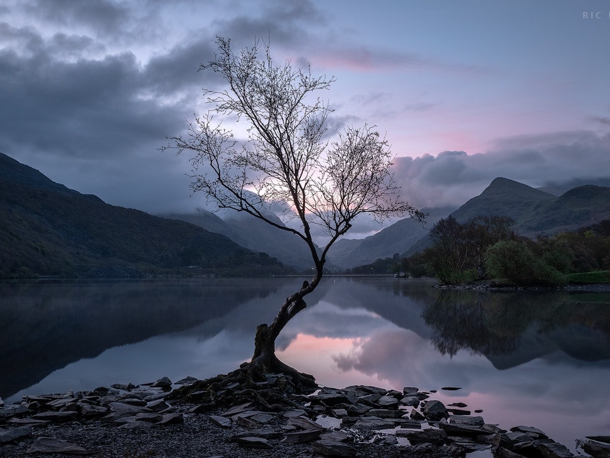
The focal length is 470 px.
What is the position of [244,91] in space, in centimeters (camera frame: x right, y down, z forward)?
(-227, -514, 1744)

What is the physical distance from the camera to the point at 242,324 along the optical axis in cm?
3498

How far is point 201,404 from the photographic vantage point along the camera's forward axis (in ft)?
43.2

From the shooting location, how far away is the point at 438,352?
23115mm

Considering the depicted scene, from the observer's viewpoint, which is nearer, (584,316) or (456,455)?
(456,455)

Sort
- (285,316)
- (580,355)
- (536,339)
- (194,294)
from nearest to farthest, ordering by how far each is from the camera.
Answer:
1. (285,316)
2. (580,355)
3. (536,339)
4. (194,294)

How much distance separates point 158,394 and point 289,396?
13.4 feet

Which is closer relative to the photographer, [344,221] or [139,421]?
[139,421]

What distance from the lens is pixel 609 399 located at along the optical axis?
14.1 meters

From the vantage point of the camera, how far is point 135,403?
1304 centimetres

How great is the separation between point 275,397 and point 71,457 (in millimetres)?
5862

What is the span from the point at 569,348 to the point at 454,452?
56.8 ft

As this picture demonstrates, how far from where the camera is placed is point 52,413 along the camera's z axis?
11592 mm

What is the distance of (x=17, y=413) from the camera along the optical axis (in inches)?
459

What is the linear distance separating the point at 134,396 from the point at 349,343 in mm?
15206

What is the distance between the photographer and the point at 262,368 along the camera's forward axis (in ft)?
53.1

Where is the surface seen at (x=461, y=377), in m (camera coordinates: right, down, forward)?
(5.90, 5.58, 17.53)

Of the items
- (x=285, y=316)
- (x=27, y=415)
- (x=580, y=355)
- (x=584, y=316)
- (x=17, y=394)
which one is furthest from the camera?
(x=584, y=316)

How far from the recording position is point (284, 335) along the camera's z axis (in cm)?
3017

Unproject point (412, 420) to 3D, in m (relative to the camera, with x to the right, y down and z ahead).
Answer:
(2.76, 4.92, 11.98)

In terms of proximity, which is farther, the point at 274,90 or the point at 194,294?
the point at 194,294

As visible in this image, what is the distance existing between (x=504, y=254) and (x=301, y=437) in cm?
7727

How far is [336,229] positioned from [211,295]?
56065mm
